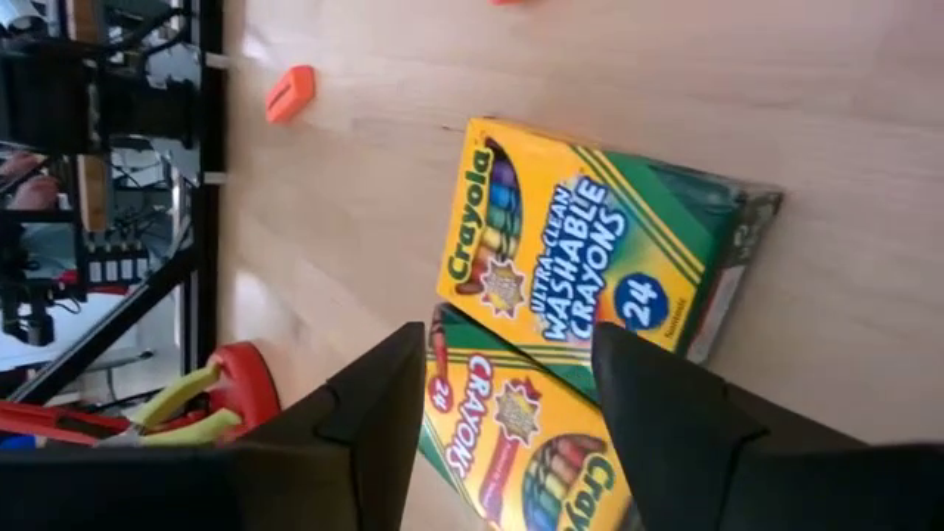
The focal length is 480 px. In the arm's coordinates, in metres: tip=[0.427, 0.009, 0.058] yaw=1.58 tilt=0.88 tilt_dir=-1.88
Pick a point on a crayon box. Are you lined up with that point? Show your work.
Crayon box: pixel (516, 444)
Going straight down, the gripper lands at: (617, 317)
Gap right in the picture ≈ -0.035 m
Gap up in the picture ≈ -0.052 m
Picture right, in the arm's axes = (cos(yaw), sin(yaw)) = (cos(1.58), sin(1.58)) = (-0.009, 1.000)
Picture up, in the arm's axes = (-sin(yaw), cos(yaw)) = (-1.000, -0.009)
Move = gap right × picture right + gap up × picture up = -0.035 × (-0.009, 1.000) + (-0.052) × (-1.000, -0.009) = (0.052, -0.035) m
Goal = tip + move = (0.427, 0.009) + (0.052, -0.035) = (0.479, -0.026) m
Length of the move = √(0.052² + (-0.035)²) = 0.063 m
Lined up (within 0.02 m)? 0.063 ≥ 0.02, so no
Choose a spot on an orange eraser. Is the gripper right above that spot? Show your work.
Orange eraser: pixel (292, 90)
Going straight down, the gripper lands at: (617, 317)
Gap right in the picture ≈ -0.251 m
Gap up in the picture ≈ 0.106 m
Picture right, in the arm's axes = (cos(yaw), sin(yaw)) = (cos(1.58), sin(1.58)) = (-0.009, 1.000)
Picture up, in the arm's axes = (-sin(yaw), cos(yaw)) = (-1.000, -0.009)
Move = gap right × picture right + gap up × picture up = -0.251 × (-0.009, 1.000) + 0.106 × (-1.000, -0.009) = (-0.104, -0.252) m
Goal = tip + move = (0.427, 0.009) + (-0.104, -0.252) = (0.323, -0.243) m
Length of the move = √((-0.104)² + (-0.252)²) = 0.273 m
Lined up (within 0.02 m)? 0.273 ≥ 0.02, so no
